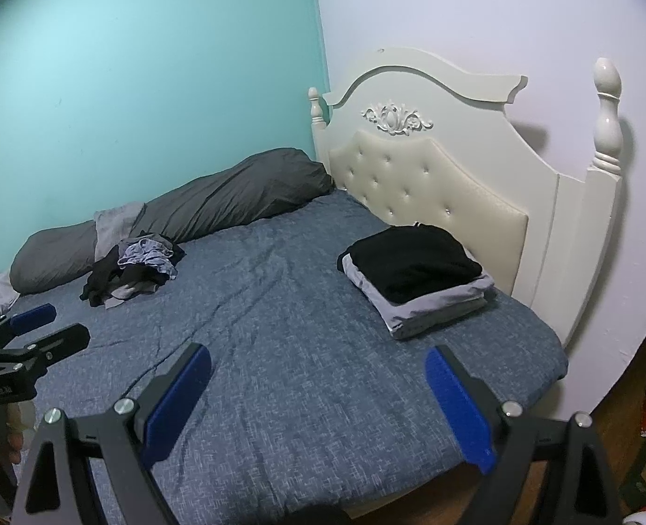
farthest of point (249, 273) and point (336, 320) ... point (249, 273)
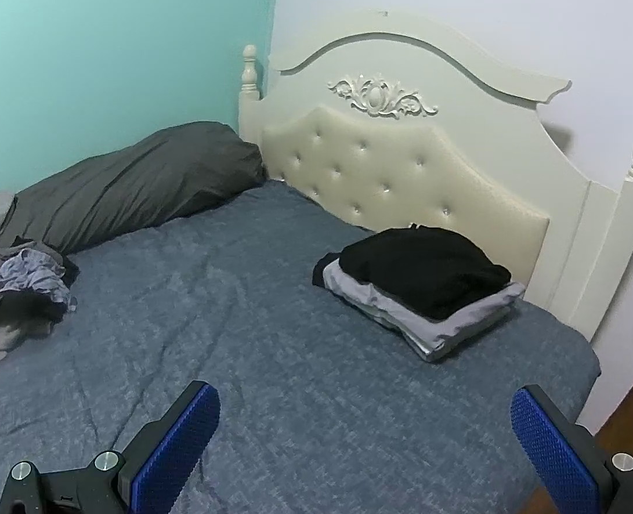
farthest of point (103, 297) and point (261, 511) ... point (103, 297)
